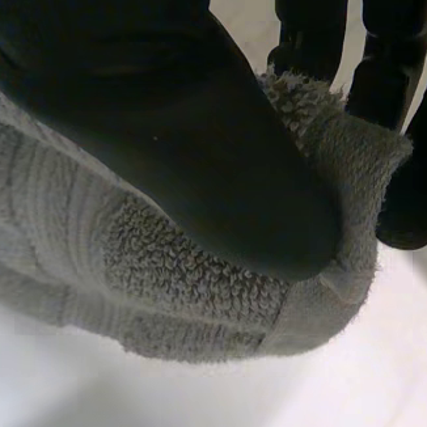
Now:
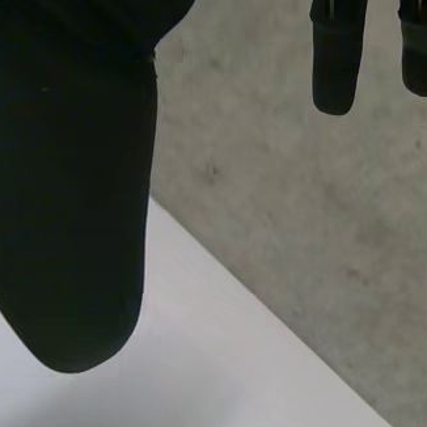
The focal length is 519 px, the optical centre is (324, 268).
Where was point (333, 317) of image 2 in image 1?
out of view
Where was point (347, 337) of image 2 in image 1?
out of view
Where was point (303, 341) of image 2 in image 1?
[411, 261]
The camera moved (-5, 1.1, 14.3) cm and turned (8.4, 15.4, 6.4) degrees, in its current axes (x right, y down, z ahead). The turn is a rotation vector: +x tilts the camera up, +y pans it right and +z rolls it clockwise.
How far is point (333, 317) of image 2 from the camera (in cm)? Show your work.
In image 1: out of view, so can't triangulate
Depth by eye ≈ 63.5 cm
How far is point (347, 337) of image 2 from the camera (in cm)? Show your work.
In image 1: out of view, so can't triangulate
Depth by eye ≈ 63.9 cm
